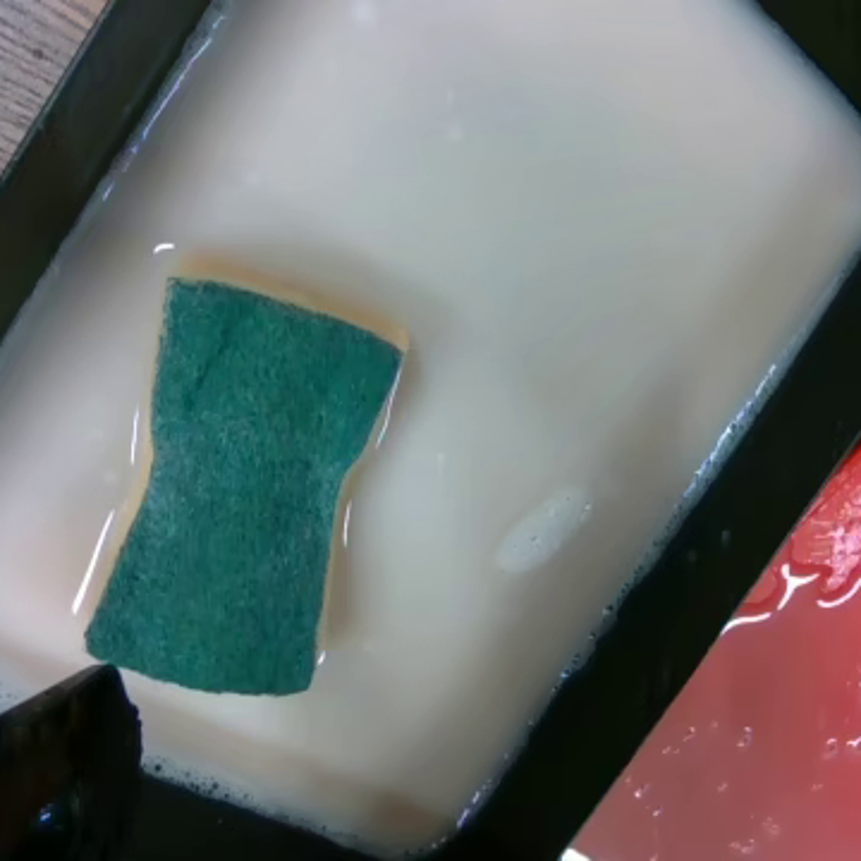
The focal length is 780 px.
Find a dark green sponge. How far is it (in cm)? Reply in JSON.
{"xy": [276, 379], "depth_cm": 16.7}
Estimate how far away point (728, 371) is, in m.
0.224
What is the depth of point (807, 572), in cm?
25.4
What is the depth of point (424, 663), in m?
0.221
